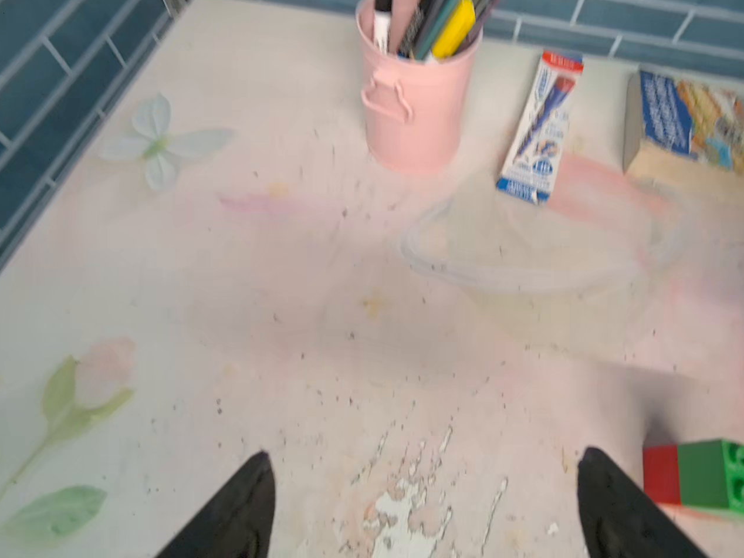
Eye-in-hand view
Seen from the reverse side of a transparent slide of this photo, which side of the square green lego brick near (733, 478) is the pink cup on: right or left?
Right
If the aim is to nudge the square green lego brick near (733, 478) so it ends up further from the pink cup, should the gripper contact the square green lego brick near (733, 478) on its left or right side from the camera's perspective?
Left
